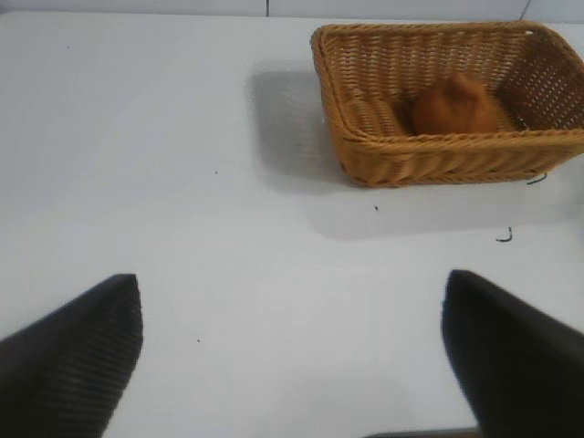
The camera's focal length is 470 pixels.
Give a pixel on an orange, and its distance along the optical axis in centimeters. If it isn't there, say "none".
(x=453, y=107), 47 cm

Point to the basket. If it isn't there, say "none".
(x=429, y=155)

